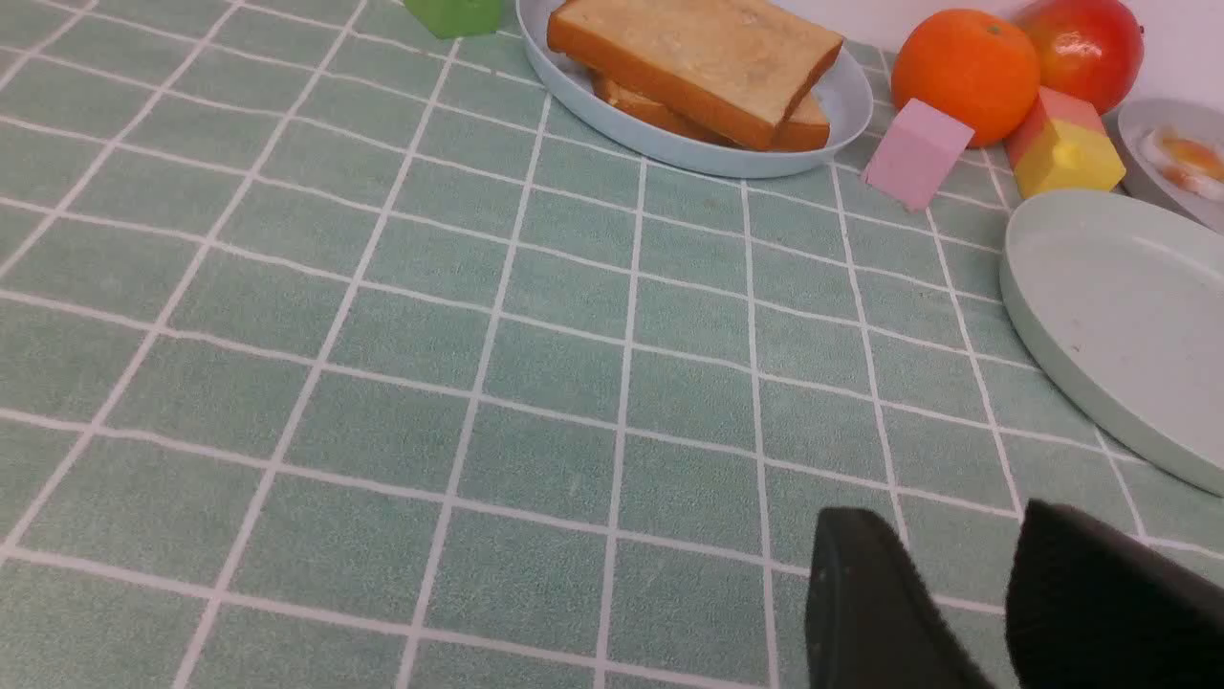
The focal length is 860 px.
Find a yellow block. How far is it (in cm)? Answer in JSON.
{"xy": [1068, 161], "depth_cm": 43.2}
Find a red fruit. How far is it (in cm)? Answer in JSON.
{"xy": [1085, 32], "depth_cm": 46.6}
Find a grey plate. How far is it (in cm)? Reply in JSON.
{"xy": [843, 89], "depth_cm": 47.0}
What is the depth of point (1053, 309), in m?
0.376
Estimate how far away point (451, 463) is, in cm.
24.8
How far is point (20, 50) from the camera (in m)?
0.327
